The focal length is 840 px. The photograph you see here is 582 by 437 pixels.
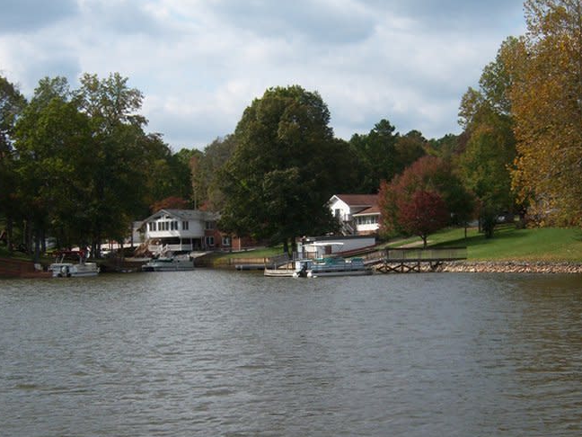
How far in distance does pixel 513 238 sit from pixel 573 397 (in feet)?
198

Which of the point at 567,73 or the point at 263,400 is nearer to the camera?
the point at 263,400

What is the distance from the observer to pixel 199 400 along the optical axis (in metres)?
16.2

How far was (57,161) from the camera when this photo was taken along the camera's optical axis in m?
80.0

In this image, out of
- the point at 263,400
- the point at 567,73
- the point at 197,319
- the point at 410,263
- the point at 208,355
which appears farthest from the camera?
the point at 410,263

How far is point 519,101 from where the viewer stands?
175 feet

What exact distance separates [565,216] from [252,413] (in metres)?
41.1

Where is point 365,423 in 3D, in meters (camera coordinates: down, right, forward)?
(3.33, 1.21, 13.73)

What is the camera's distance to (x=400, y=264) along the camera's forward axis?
67.4 meters

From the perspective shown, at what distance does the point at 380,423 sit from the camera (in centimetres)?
1368

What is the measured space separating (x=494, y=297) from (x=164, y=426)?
25.3m

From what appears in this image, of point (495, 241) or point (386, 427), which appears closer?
point (386, 427)

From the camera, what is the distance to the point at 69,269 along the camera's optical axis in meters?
76.7

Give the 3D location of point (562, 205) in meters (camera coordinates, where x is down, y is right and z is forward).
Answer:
(-0.81, 16.97, 51.92)

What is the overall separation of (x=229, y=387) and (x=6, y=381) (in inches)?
206

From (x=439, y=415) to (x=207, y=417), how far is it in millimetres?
3974

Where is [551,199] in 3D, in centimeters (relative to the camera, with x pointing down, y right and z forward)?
(-123, 1656, 5296)

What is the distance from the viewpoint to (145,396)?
16775 mm

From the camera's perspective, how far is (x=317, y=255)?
72291 mm

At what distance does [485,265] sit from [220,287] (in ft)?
63.7

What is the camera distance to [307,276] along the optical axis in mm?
66037

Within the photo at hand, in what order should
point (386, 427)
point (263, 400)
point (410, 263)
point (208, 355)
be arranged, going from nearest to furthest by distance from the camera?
point (386, 427), point (263, 400), point (208, 355), point (410, 263)
